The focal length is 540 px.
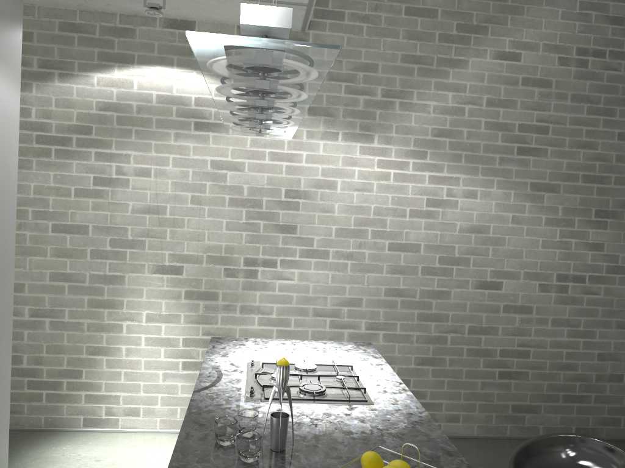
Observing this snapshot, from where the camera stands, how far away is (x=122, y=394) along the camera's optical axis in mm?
3948

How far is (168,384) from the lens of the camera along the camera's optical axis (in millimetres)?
3977

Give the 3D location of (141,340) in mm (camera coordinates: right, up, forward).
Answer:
(-1245, -774, 3935)

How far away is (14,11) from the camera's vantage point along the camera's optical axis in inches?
102

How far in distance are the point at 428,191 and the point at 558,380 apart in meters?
1.85

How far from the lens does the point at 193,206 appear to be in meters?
3.92

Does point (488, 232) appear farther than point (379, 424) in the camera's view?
Yes

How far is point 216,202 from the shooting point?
393 centimetres

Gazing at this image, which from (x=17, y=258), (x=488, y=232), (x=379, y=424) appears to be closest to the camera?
(x=379, y=424)

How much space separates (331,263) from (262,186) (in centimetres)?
77

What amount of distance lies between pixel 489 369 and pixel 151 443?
259 centimetres

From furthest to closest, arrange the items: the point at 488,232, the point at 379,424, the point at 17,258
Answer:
the point at 488,232, the point at 17,258, the point at 379,424

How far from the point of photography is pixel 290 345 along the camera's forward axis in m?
2.92

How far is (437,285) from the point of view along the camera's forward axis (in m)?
4.14

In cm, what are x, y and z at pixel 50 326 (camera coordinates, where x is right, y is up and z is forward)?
(-187, -66, 387)

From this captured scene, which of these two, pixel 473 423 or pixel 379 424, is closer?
pixel 379 424

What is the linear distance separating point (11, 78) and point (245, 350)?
1749 millimetres

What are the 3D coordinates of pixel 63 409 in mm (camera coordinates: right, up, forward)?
(-1795, -1271, 3907)

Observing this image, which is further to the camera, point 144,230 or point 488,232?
point 488,232

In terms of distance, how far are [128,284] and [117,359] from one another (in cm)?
56

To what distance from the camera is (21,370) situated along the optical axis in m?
3.86

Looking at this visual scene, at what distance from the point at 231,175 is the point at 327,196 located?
28.5 inches

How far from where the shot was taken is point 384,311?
4.11 m
